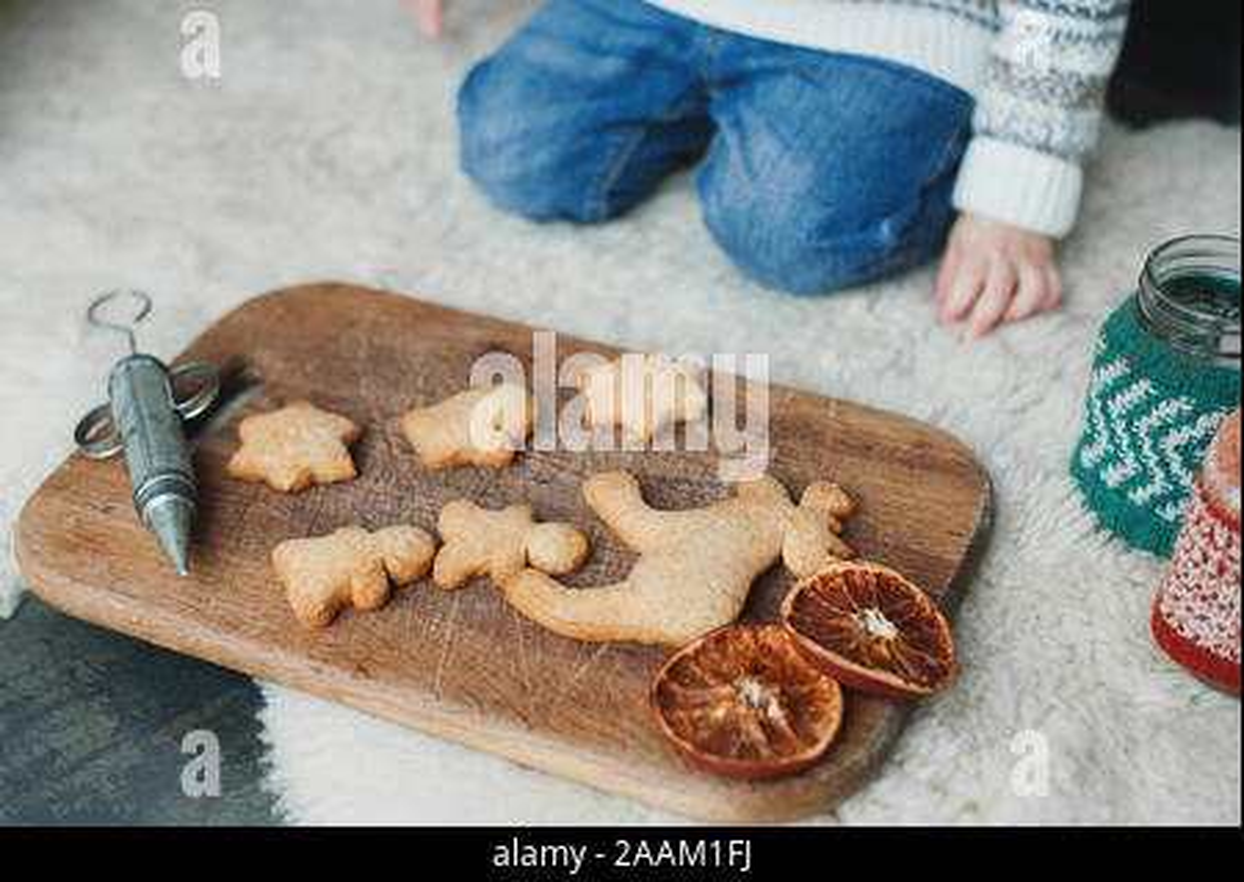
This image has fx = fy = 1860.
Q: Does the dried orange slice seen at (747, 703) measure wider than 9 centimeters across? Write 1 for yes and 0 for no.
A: 0
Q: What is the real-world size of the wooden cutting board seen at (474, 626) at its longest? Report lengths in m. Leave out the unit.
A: 0.350
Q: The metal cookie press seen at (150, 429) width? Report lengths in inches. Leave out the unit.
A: 2.1
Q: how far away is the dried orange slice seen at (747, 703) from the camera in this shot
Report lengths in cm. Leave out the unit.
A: 63.4
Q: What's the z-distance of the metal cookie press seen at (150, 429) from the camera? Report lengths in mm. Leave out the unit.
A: 719
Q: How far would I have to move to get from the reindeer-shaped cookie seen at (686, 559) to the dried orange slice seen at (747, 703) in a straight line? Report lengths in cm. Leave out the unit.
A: 6.9
